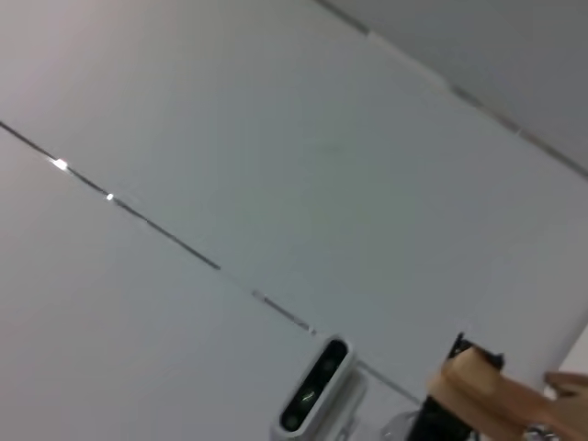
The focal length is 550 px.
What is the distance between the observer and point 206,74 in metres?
0.809

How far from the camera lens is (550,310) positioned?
812 millimetres

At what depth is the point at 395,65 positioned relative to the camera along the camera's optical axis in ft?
2.678

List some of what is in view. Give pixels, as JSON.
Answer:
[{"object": "khaki food bag", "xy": [487, 390]}]

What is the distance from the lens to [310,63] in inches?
32.03

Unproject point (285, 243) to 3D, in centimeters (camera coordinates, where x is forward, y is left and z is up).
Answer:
(80.6, 2.2, -3.2)

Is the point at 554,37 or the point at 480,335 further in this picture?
the point at 480,335

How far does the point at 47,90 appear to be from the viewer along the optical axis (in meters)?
0.799

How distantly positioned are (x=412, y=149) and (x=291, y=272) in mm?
252

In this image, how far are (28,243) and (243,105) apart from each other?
1.196 ft

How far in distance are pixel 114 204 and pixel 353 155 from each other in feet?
1.153

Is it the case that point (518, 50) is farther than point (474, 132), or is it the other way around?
point (474, 132)

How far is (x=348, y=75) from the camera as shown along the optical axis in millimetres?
814

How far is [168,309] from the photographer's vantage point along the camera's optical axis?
802 mm

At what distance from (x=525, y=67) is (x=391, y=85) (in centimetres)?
18.6

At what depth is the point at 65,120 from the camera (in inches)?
31.52

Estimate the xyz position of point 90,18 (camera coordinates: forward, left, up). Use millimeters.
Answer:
(803, 299, 290)
